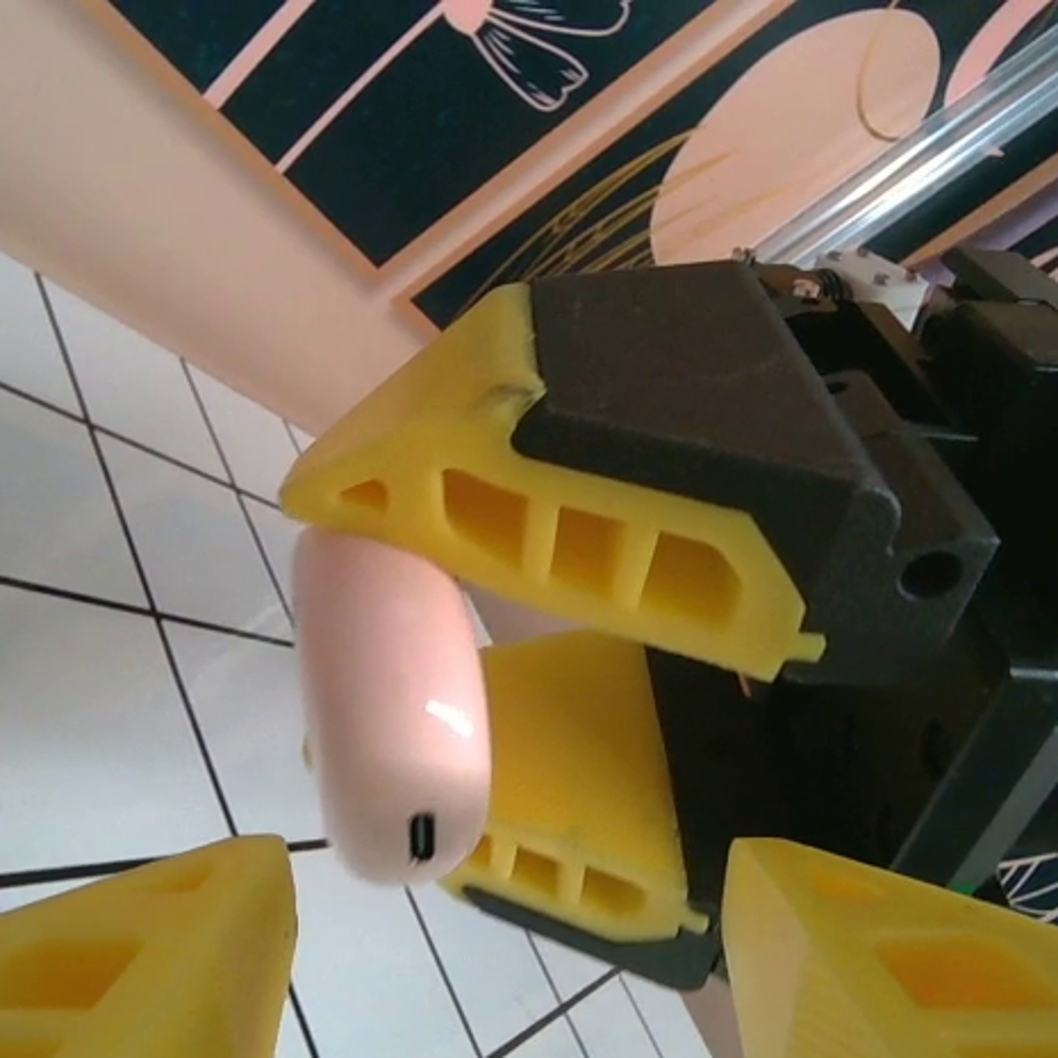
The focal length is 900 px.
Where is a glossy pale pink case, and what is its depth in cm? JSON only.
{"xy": [387, 638], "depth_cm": 9.9}
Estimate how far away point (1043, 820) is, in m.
0.114
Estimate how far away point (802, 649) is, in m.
0.094
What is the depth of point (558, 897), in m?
0.135
